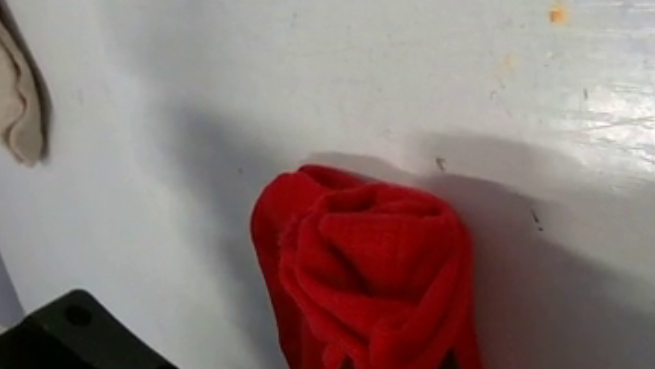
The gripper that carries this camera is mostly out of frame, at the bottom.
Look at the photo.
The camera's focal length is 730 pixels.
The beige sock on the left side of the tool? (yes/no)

Yes.

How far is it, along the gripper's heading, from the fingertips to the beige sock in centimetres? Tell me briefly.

The beige sock: 19.4 cm.

